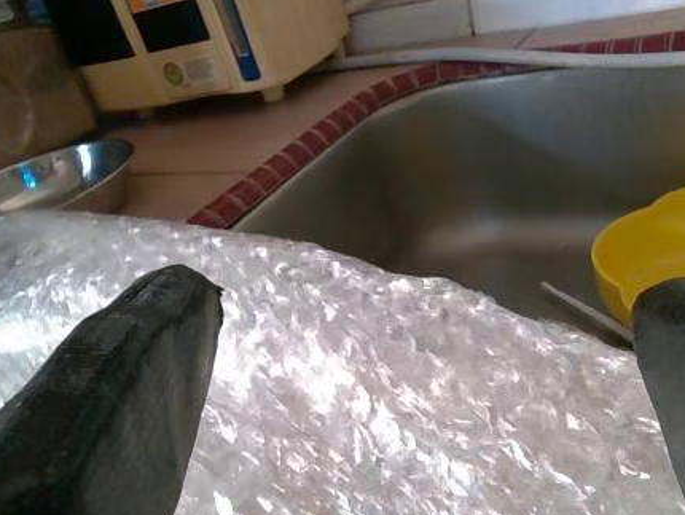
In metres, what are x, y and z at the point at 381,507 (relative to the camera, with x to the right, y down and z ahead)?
(0.007, 0.048, 0.123)

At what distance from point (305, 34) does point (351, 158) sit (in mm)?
123

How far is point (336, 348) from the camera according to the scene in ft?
0.528

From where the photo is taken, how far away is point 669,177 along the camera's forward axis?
438 millimetres

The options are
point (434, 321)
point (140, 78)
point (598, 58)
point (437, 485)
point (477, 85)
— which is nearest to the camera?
point (437, 485)

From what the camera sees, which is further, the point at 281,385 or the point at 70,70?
the point at 70,70

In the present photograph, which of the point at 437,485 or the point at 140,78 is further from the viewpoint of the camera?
the point at 140,78

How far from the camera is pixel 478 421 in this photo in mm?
128

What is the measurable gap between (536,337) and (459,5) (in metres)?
0.473

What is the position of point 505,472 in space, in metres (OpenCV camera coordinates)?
(0.030, 0.040, 0.117)

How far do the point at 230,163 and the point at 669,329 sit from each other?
379 millimetres

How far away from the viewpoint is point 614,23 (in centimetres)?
47.1

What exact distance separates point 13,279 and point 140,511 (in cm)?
19.6

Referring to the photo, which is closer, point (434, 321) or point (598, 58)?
point (434, 321)

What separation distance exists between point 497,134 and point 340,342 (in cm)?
36.5

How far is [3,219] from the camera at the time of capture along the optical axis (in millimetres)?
262

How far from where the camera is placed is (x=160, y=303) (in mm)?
84

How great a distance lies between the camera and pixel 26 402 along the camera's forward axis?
0.215ft

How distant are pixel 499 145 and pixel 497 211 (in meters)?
0.054

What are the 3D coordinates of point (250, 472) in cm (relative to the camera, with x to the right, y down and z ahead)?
(-2.1, 4.8, 14.3)

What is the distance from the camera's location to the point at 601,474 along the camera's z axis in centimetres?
10.9

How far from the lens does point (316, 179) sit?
436 mm

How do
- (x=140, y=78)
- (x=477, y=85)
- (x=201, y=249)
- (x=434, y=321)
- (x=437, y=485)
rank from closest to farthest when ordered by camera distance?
(x=437, y=485) → (x=434, y=321) → (x=201, y=249) → (x=477, y=85) → (x=140, y=78)
